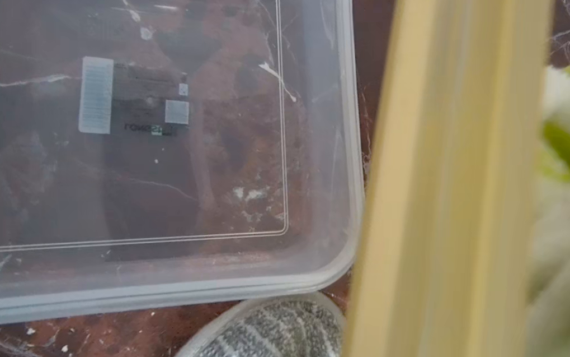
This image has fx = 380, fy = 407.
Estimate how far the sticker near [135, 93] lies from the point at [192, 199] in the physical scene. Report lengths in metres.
About 0.06 m apart.
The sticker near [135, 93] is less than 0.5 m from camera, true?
Yes.
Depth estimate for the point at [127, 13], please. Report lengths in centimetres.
That's 21 cm.
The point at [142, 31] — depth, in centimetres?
Close to 21 cm.
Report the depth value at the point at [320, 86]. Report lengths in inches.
The point at [320, 86] sits about 9 in away.
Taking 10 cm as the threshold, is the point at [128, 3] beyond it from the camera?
Yes.
